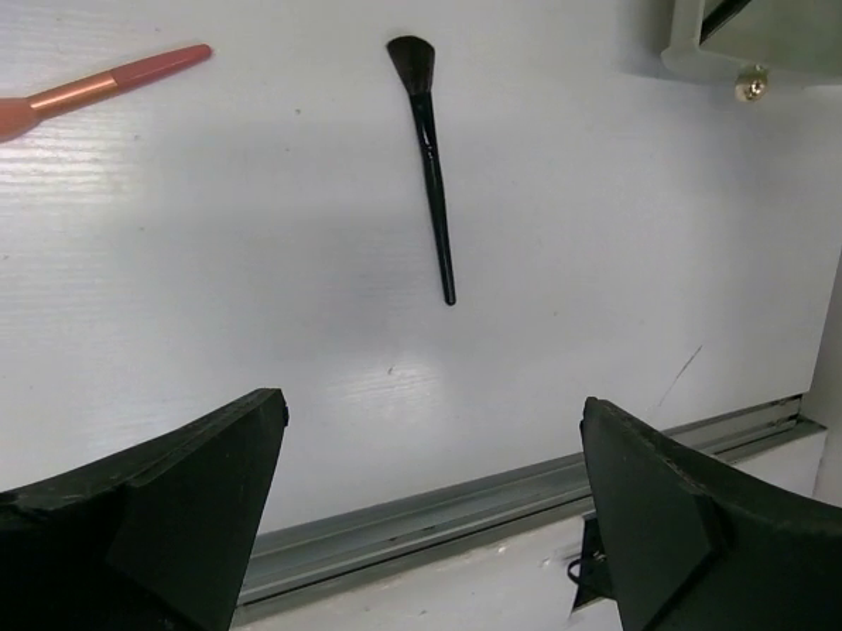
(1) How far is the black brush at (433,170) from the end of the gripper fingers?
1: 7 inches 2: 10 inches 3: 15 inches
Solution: 2
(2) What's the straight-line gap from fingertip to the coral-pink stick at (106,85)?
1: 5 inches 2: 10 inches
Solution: 2
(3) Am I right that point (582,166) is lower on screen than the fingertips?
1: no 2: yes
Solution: 1
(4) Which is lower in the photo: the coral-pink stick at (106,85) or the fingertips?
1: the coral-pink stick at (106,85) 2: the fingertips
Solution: 2
